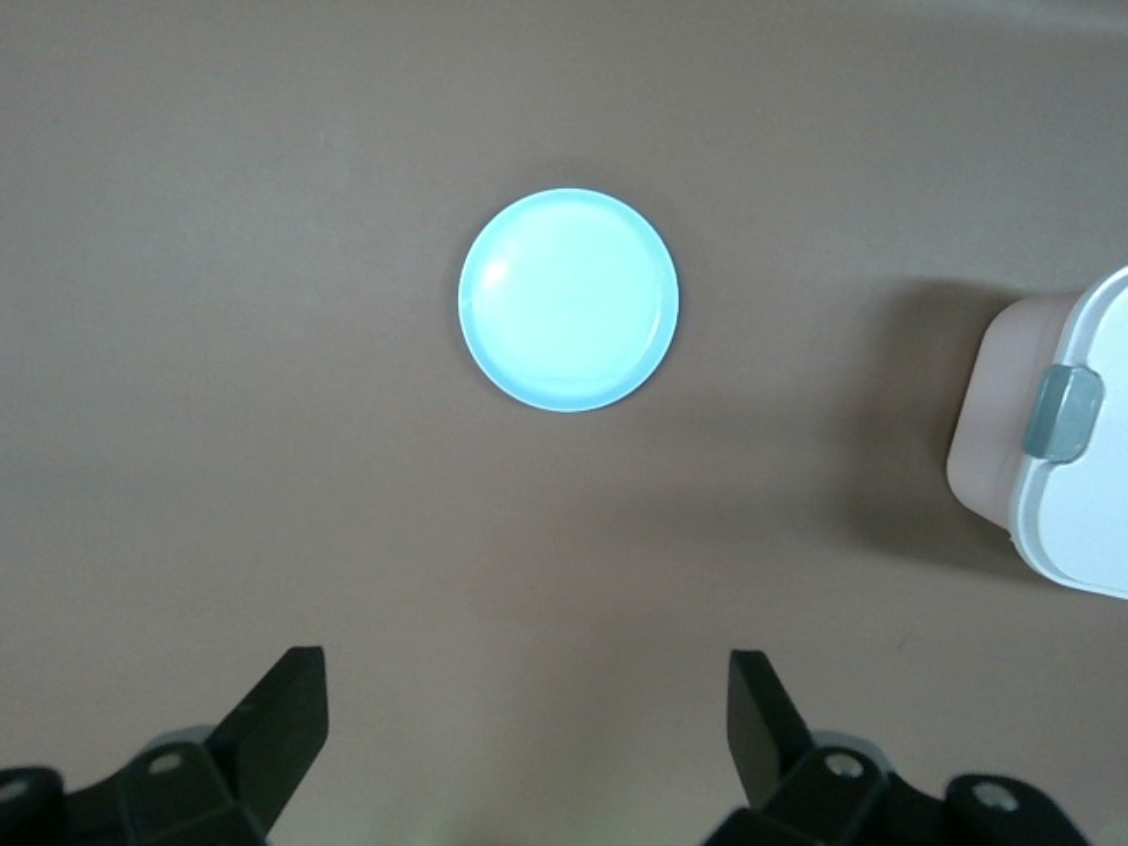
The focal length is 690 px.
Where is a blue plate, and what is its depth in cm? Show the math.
Location: (570, 277)
Edge pixels: (568, 189), (568, 411)
Size in the image = 411 − 189 = 222 px
Actual size ≈ 18.7 cm
Distance from the camera = focal length × actual size / size in the image = 690 × 18.7 / 222 = 58.1 cm
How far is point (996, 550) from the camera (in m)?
0.642
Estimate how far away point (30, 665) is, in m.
0.635
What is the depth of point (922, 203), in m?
0.590
